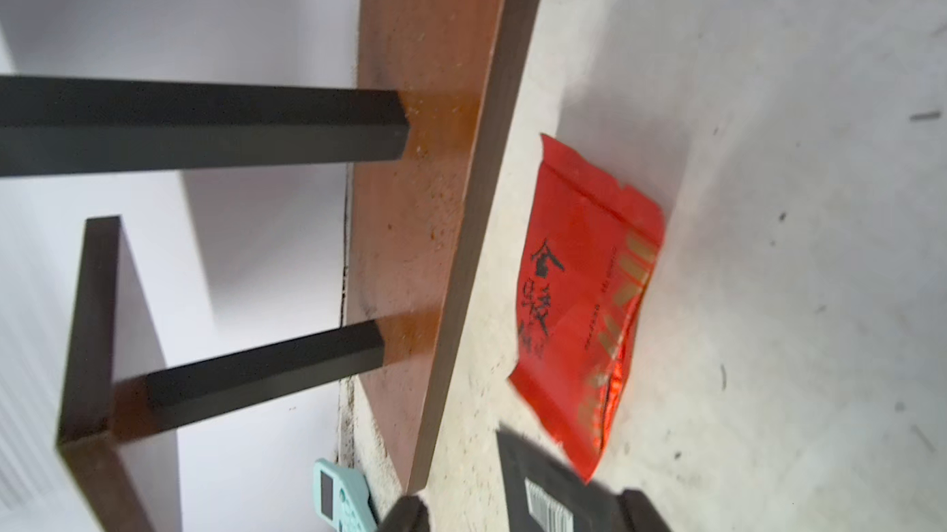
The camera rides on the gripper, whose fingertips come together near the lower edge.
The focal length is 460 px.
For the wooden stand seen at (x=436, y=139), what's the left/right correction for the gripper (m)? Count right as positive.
-0.038
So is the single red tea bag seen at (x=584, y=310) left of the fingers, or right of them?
right
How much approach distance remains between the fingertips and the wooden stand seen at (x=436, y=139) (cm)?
15.0
